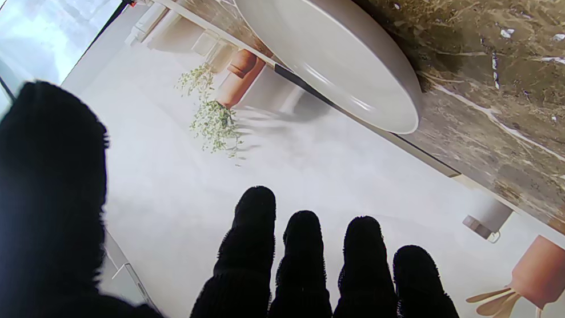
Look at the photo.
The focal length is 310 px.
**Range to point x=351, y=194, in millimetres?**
665 millimetres.

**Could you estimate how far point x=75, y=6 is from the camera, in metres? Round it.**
1.84 metres.

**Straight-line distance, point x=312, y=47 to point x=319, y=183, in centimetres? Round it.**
36 centimetres.

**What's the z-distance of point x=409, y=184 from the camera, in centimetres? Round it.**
63 centimetres.

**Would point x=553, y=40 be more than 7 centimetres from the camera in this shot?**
Yes.

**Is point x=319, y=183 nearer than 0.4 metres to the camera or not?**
No.

